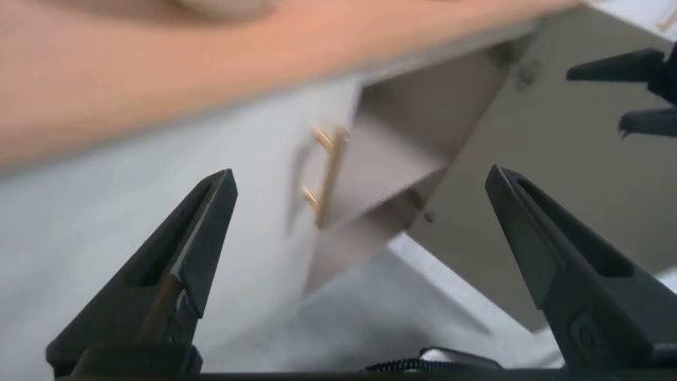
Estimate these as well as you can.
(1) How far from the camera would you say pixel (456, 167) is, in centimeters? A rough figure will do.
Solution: 65 centimeters from the camera.
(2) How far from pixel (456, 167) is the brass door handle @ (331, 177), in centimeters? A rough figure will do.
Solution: Around 39 centimeters, point to point.
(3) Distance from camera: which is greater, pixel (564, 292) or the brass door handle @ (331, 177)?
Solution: The brass door handle @ (331, 177) is further.
